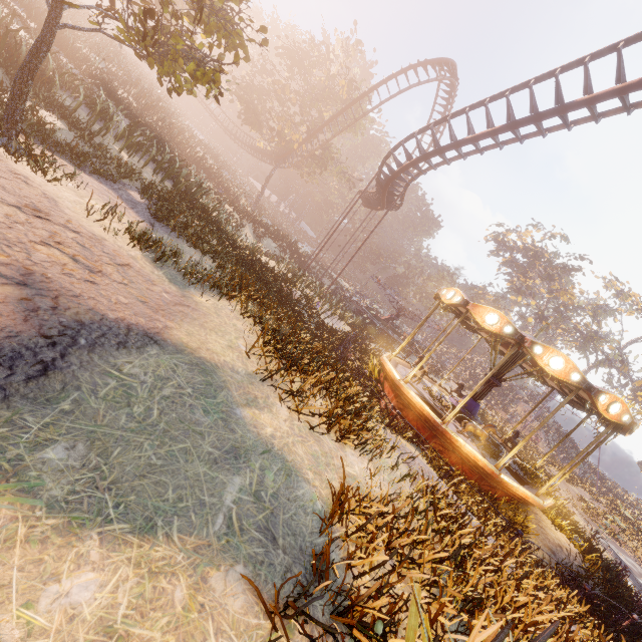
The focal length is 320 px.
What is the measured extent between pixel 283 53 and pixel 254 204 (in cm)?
1560

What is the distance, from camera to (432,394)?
1312cm

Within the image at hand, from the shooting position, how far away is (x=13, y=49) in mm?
9484

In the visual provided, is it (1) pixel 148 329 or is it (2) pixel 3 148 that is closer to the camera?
(1) pixel 148 329

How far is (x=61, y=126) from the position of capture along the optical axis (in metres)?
8.97

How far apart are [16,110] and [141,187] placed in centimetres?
419

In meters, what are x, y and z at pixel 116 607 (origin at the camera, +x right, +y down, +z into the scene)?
(-1.13, 1.58, 1.77)

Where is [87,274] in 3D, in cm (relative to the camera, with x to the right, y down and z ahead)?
(-314, -63, 432)

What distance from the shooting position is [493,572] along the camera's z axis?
4.76 m

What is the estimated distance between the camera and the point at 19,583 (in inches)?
63.5

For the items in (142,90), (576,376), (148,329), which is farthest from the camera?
(142,90)

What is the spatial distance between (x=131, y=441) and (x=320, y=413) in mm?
3029

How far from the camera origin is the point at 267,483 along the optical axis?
3281 mm

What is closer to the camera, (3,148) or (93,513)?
(93,513)

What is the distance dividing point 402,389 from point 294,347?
17.5 feet

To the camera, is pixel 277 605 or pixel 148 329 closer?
pixel 277 605

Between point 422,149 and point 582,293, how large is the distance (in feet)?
148

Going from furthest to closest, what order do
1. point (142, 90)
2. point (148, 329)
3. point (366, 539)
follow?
1. point (142, 90)
2. point (148, 329)
3. point (366, 539)

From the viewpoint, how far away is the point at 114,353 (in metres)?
3.41

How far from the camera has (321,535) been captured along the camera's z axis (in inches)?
122

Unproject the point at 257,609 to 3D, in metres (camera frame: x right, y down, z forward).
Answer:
(-0.44, 2.00, 2.23)

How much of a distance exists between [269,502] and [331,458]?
1.51m

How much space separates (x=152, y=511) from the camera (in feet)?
7.63
